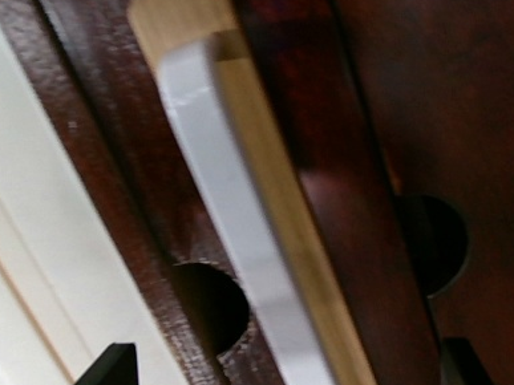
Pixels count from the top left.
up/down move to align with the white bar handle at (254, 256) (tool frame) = 2.8 cm up
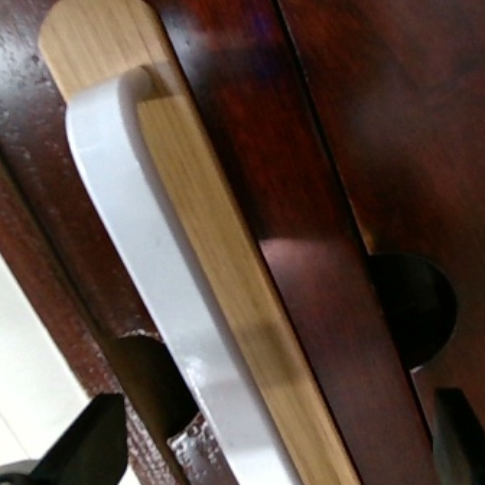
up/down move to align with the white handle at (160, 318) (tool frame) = 3.0 cm up
